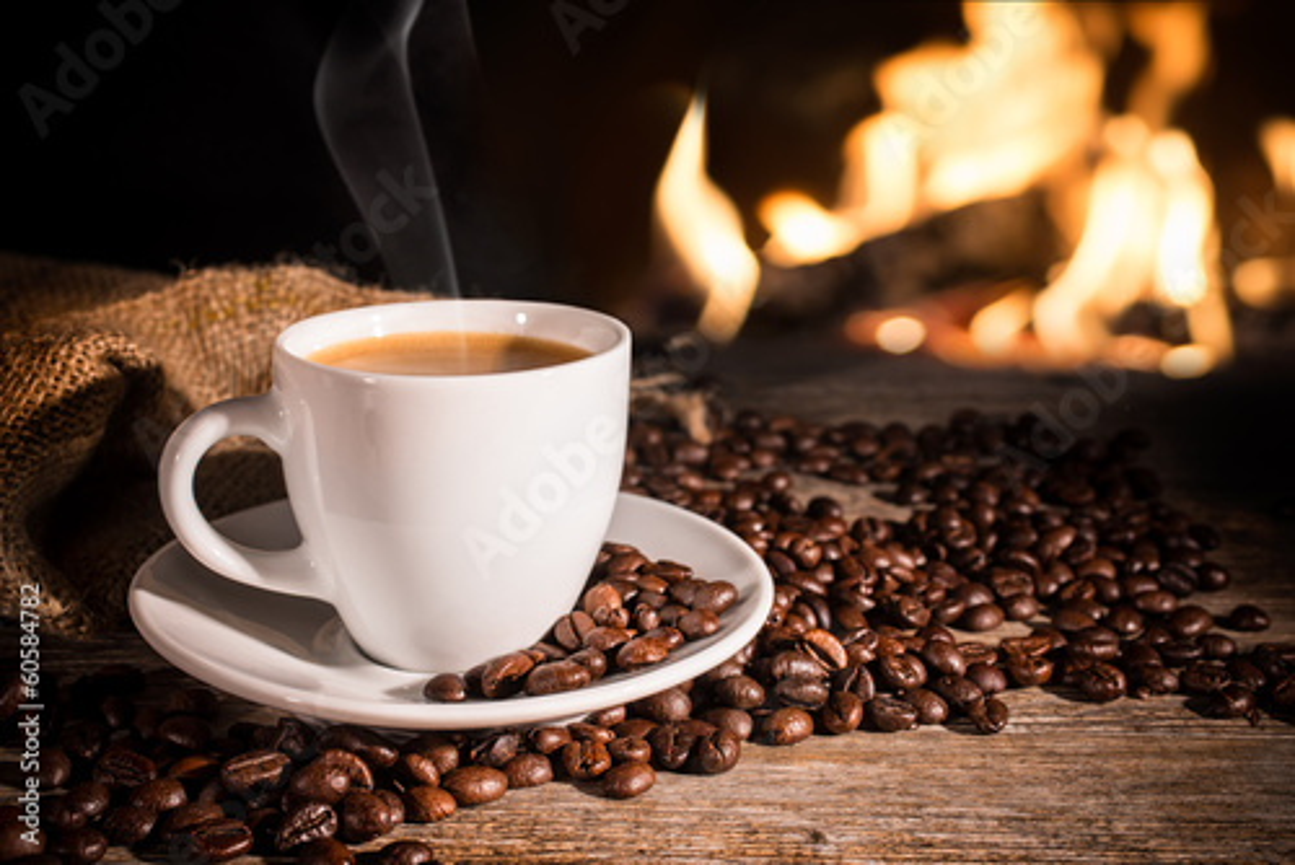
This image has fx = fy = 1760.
Find the true width of the white coffee cup.
Answer: about 8.2 cm
Please tell me how long the white saucer is.
Answer: about 14.2 cm
